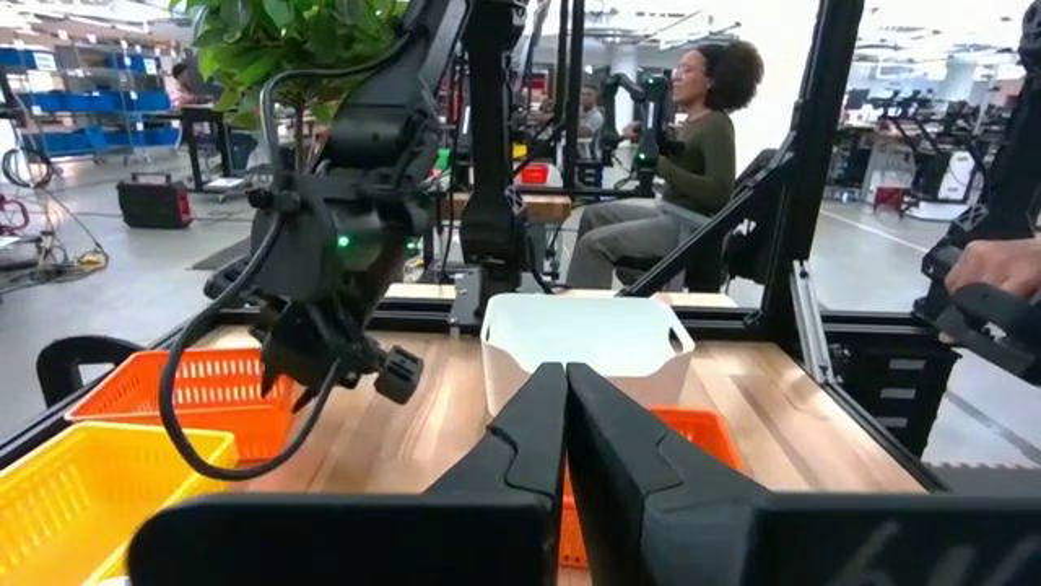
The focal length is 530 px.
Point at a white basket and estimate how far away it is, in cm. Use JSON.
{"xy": [620, 334], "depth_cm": 56.9}
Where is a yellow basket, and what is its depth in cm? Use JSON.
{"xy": [85, 489], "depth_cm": 34.6}
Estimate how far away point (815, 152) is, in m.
0.604
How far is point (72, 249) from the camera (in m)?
3.540
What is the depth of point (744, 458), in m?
0.456
